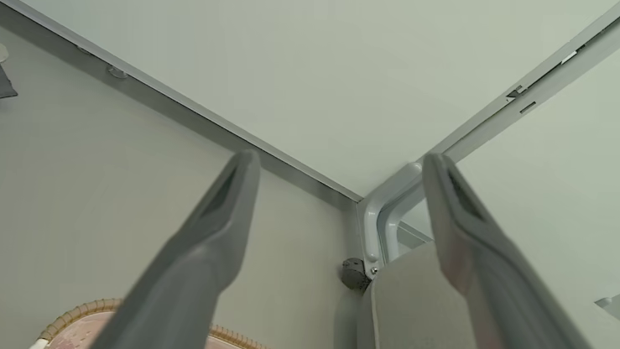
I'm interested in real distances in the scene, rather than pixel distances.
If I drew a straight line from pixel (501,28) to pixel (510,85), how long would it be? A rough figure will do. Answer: 13 cm
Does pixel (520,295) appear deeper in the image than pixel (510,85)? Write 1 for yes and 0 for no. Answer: 0
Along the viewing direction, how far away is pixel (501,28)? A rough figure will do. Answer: 67 cm
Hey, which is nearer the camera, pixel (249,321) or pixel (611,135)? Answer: pixel (249,321)
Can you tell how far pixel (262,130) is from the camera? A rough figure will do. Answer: 81 cm
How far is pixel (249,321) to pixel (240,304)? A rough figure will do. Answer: 3 cm
